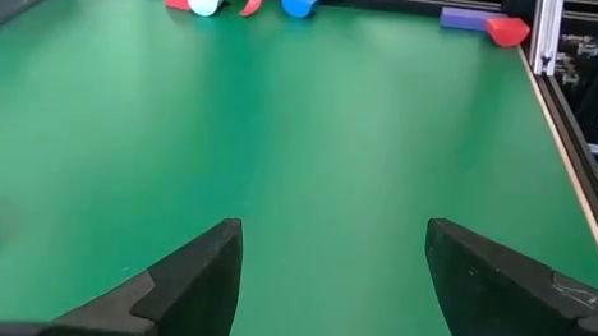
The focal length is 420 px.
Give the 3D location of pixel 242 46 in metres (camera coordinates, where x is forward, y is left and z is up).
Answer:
(0.432, 0.060, 0.128)

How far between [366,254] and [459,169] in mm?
110

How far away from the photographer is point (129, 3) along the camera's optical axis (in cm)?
50.8

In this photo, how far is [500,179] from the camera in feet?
0.985

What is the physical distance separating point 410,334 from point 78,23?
47.2 centimetres

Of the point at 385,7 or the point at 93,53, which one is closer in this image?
the point at 93,53

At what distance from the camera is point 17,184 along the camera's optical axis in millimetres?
281

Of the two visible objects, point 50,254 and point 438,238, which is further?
point 50,254

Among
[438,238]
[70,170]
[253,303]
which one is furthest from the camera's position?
[70,170]

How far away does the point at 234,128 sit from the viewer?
13.11 inches

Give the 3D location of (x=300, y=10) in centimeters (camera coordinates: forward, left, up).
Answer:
(47.6, -0.2, 18.2)

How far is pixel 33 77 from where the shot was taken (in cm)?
38.1

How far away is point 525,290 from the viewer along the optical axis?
6.7cm

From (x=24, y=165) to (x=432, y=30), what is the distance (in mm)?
425

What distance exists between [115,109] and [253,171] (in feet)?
0.467

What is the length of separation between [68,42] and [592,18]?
587 millimetres

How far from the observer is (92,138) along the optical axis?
12.55 inches

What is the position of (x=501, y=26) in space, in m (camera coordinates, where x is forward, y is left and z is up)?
(0.445, -0.220, 0.154)

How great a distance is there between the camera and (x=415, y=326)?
0.217 metres

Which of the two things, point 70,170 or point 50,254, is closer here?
point 50,254

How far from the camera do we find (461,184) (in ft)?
0.966

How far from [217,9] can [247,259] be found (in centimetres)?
36.0

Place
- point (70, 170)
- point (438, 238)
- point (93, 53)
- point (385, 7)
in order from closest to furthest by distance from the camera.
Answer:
point (438, 238)
point (70, 170)
point (93, 53)
point (385, 7)
